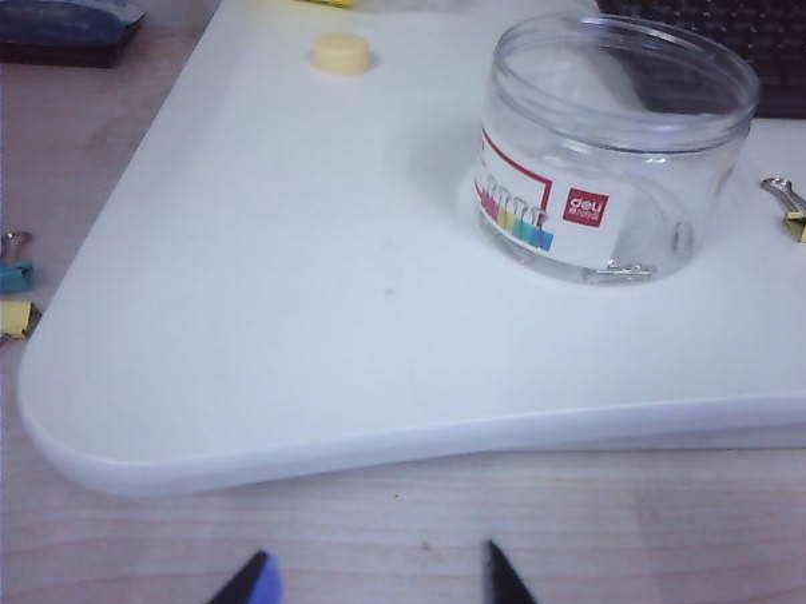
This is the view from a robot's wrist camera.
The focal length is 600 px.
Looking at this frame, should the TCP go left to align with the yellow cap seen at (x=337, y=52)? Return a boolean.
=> true
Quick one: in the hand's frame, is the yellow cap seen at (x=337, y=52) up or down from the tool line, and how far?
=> 1.8 in up
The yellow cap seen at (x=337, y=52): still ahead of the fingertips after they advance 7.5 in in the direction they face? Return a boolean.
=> true
